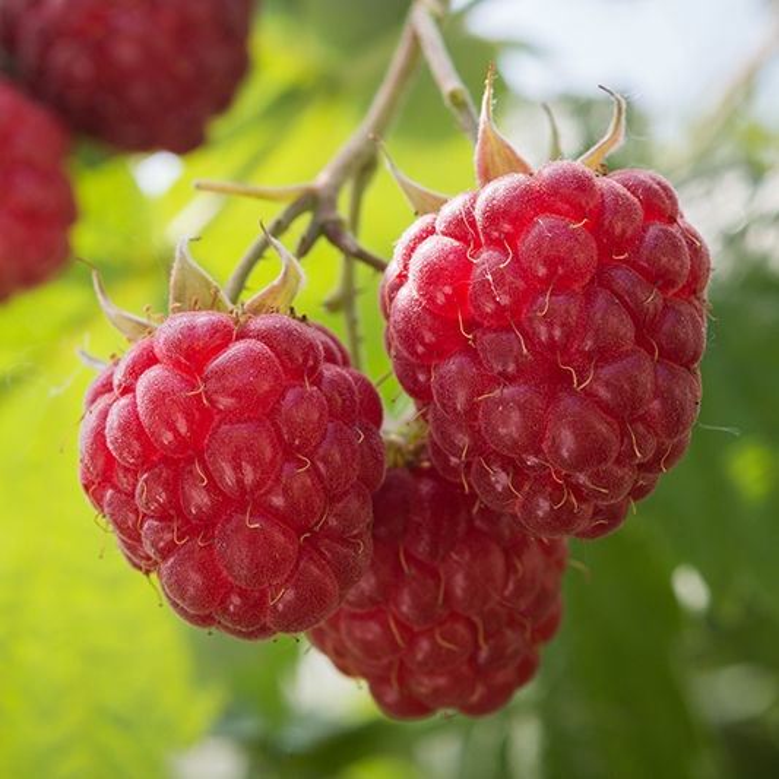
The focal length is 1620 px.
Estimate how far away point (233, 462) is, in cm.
9.5
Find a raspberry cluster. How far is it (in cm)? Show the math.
Location: (480, 456)
Opposite edges: (135, 567), (708, 275)
Apparent span = √((708 - 135)² + (567 - 275)²) = 643 px
Actual span ≈ 3.9 cm
Distance = focal length × actual span / apparent span = 1620 × 3.9 / 643 = 9.8 cm
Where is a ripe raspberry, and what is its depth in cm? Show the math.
Location: (554, 339)
Opposite edges: (545, 167), (563, 532)
Apparent span = √((563 - 545)² + (532 - 167)²) = 365 px
Actual span ≈ 2.2 cm
Distance = focal length × actual span / apparent span = 1620 × 2.2 / 365 = 9.8 cm
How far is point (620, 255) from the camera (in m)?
0.097
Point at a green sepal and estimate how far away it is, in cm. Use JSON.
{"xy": [494, 143], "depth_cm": 10.2}
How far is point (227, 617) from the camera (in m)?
0.098
